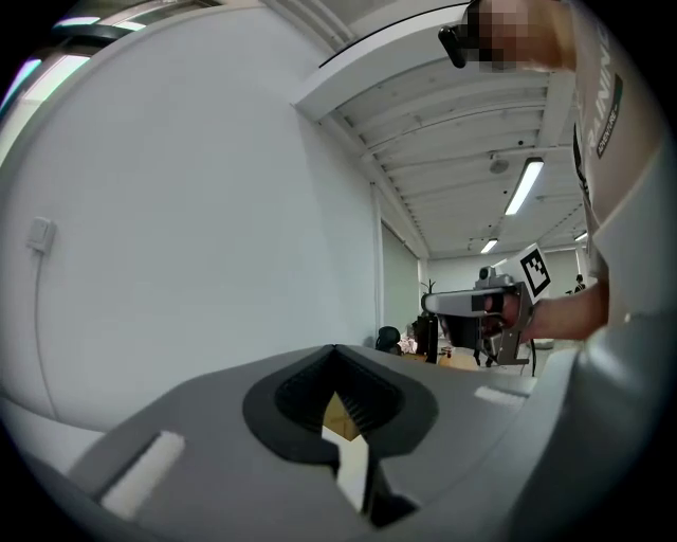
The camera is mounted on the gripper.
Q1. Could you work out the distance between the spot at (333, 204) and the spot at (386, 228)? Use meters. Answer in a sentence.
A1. The direct distance between the spot at (333, 204) and the spot at (386, 228) works out to 1.657 m.

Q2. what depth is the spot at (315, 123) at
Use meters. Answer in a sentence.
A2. The spot at (315, 123) has a depth from the camera of 0.937 m.

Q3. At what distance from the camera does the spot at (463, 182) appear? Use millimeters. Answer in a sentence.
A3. The depth of the spot at (463, 182) is 1665 mm.

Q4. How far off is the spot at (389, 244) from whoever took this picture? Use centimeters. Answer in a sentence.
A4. The distance between the lens and the spot at (389, 244) is 253.9 cm.

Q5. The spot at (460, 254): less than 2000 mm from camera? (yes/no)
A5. No.

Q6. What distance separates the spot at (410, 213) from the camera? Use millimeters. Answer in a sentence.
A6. The z-distance from the camera to the spot at (410, 213) is 2646 mm.

